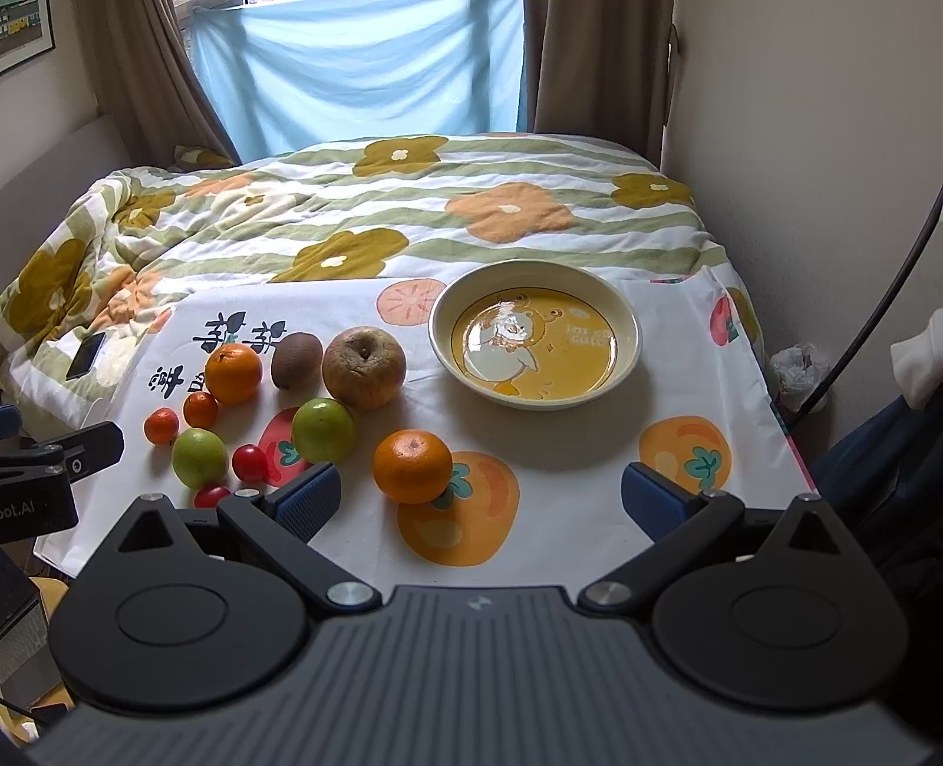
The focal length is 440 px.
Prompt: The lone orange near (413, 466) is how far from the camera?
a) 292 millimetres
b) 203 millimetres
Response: a

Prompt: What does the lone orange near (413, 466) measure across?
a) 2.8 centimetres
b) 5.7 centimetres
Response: b

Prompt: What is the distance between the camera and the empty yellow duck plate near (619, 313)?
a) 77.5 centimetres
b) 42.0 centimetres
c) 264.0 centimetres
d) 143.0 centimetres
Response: b

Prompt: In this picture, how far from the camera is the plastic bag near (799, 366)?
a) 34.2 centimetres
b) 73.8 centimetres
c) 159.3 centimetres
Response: b

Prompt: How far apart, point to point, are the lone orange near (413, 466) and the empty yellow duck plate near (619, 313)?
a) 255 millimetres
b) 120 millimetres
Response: a

